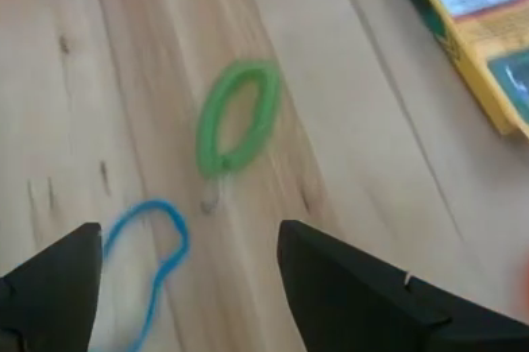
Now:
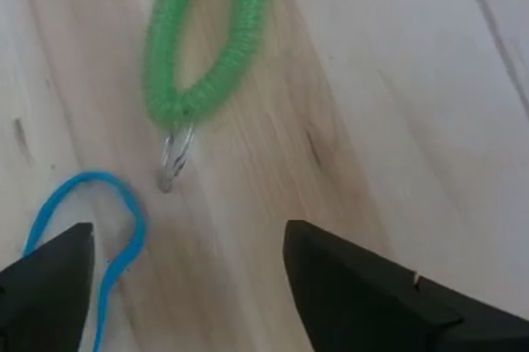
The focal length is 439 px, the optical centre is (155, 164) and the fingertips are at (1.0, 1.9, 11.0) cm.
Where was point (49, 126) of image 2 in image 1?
[125, 168]
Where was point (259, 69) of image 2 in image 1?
[271, 145]
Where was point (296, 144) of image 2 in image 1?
[293, 195]
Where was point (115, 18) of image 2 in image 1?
[177, 103]
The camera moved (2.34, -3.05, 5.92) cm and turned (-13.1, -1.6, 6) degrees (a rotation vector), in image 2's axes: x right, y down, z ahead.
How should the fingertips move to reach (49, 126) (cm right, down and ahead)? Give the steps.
Match in image 1: (125, 168)
Lens distortion: small
With the camera's turn undone = (125, 168) rotated by (13.1, 1.6, -6) degrees = (132, 69)
Disparity in x = 132 - 49 = 83 px
Pixels from centre = 132 - 155 = -23 px
Depth = (focal length * move right - pixels from centre * move ahead) / disparity = (439 * 2.34 - (-23) * 5.92) / 83 = (1027.26 - (-136.16)) / 83 = 1163.42 / 83 = 14.0 cm
Right of the camera = (x - centre x) * depth / focal length = (49 - 155) * 14.0 / 439 = -3.4 cm
Down from the camera = (y - centre y) * depth / focal length = (126 - 164) * 14.0 / 439 = -1.2 cm
Offset = (right, down, depth) - fingertips = (-3.4, -1.2, 14.0) - (1.0, 1.9, 11.0) = (-4.4, -3.1, 3.0) cm
Between the fingers? no
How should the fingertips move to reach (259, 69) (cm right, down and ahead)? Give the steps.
Match in image 1: (271, 145)
Lens distortion: small
With the camera's turn undone = (271, 145) rotated by (13.1, 1.6, -6) degrees = (281, 28)
Disparity in y = 28 - 69 = -41 px
Pixels from centre = 28 - 164 = -136 px
Depth = (focal length * move down - pixels from centre * move ahead) / disparity = (439 * (-3.05) - (-136) * 5.92) / (-41) = (-1338.95 - (-805.12)) / (-41) = -533.83 / (-41) = 13.0 cm
Right of the camera = (x - centre x) * depth / focal length = (259 - 155) * 13.0 / 439 = 3.1 cm
Down from the camera = (y - centre y) * depth / focal length = (69 - 164) * 13.0 / 439 = -2.8 cm
Offset = (right, down, depth) - fingertips = (3.1, -2.8, 13.0) - (1.0, 1.9, 11.0) = (2.1, -4.7, 2.0) cm
Between the fingers? no
